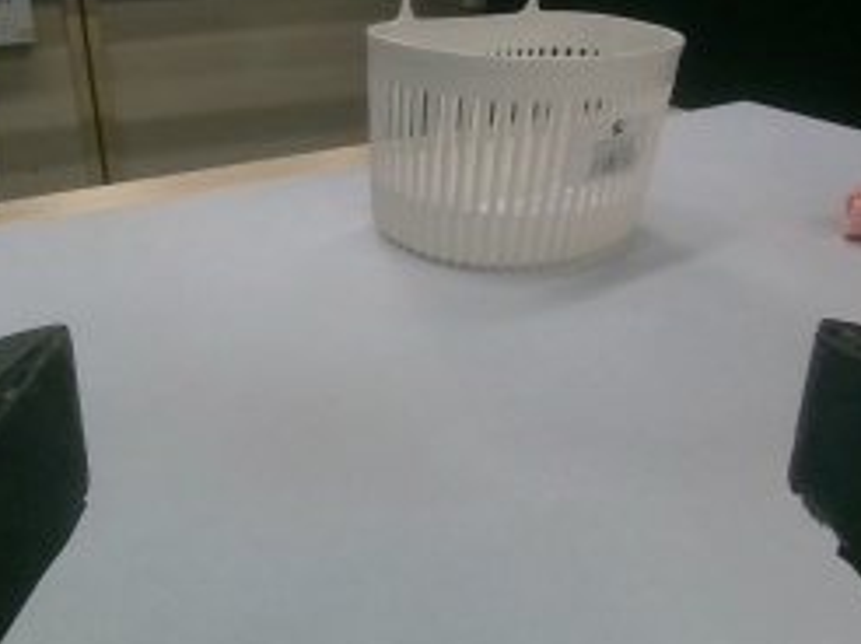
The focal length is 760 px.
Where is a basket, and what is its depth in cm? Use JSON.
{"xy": [523, 96], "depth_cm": 31.6}
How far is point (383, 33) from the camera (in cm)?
37.2
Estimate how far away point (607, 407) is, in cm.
26.9
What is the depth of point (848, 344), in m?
0.08
